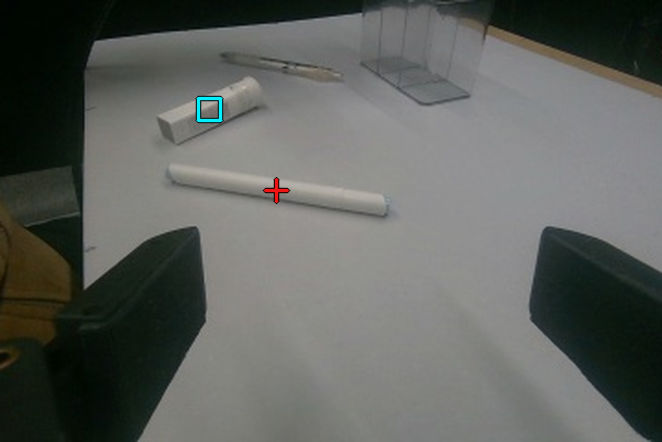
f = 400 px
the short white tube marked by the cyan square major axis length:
90 mm.
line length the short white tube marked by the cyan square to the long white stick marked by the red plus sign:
114 mm.
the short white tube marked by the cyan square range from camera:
315 mm.
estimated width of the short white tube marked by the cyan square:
25 mm.
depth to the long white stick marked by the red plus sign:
249 mm.
